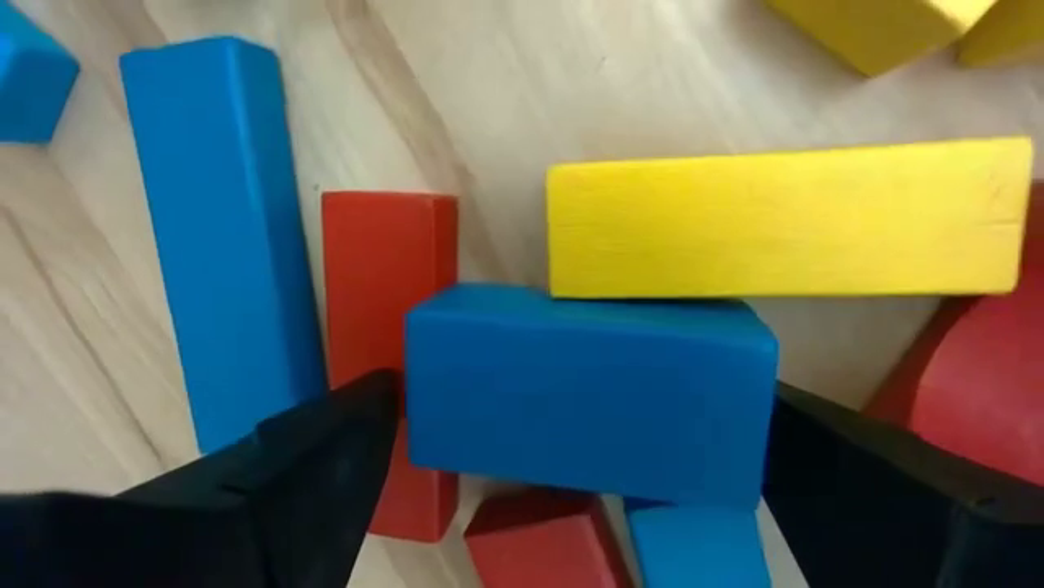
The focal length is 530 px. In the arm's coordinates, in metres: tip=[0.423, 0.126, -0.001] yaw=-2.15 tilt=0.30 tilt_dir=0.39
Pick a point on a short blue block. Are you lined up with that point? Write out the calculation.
Short blue block: at (591, 392)
Where the gripper would land: (573, 387)
Error right in the image ≈ 0.006 m
Error up in the image ≈ 0.009 m
Image right, in the arm's axes = (cos(yaw), sin(yaw)) = (cos(-2.15), sin(-2.15)) = (-0.547, -0.837)
Image up, in the arm's axes = (-sin(yaw), cos(yaw)) = (0.837, -0.547)
Move = error right × image right + error up × image up = 0.006 × (-0.547, -0.837) + 0.009 × (0.837, -0.547) = (0.004, -0.010) m
Target = tip + move = (0.423, 0.126) + (0.004, -0.010) = (0.427, 0.116) m
Length of the move = √(0.004² + (-0.010)²) = 0.011 m
Lined up (within 0.02 m)? 0.011 < 0.02, so yes
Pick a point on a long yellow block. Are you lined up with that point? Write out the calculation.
Long yellow block: at (788, 224)
Where the gripper would land: (573, 387)
Error right in the image ≈ 0.035 m
Error up in the image ≈ 0.035 m
Image right, in the arm's axes = (cos(yaw), sin(yaw)) = (cos(-2.15), sin(-2.15)) = (-0.547, -0.837)
Image up, in the arm's axes = (-sin(yaw), cos(yaw)) = (0.837, -0.547)
Move = error right × image right + error up × image up = 0.035 × (-0.547, -0.837) + 0.035 × (0.837, -0.547) = (0.010, -0.048) m
Target = tip + move = (0.423, 0.126) + (0.010, -0.048) = (0.433, 0.078) m
Length of the move = √(0.010² + (-0.048)²) = 0.049 m
Lined up (within 0.02 m)? 0.049 ≥ 0.02, so no
